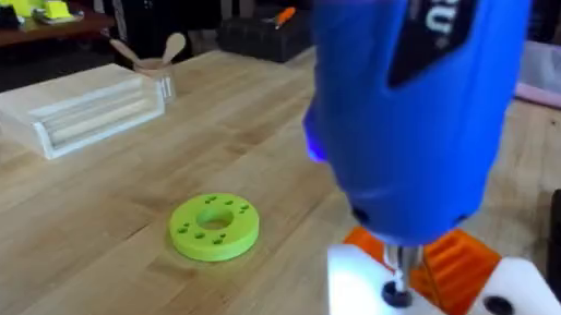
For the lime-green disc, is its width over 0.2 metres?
Nope
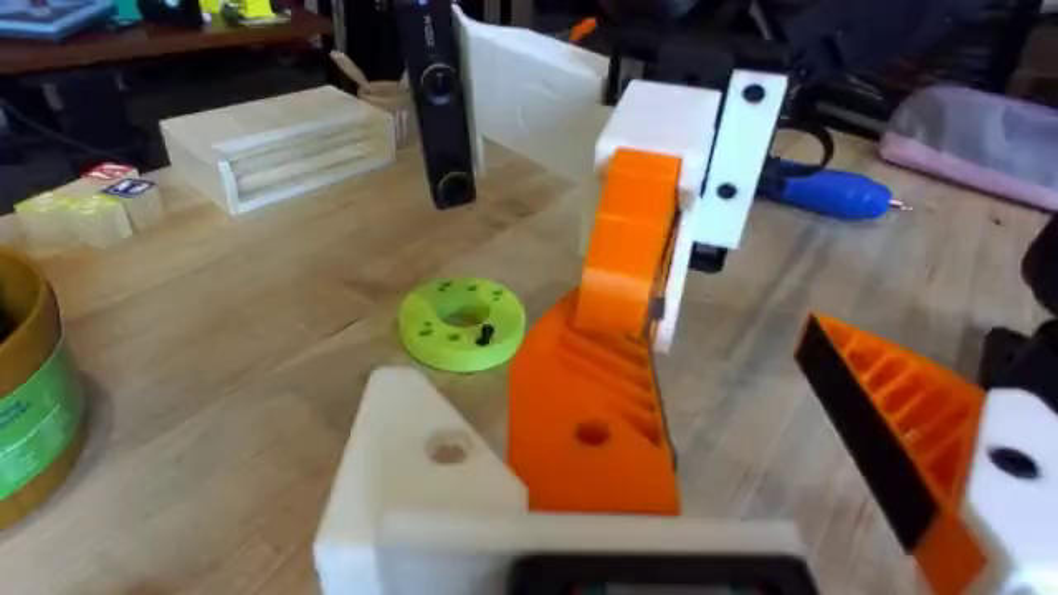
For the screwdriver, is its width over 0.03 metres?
Yep
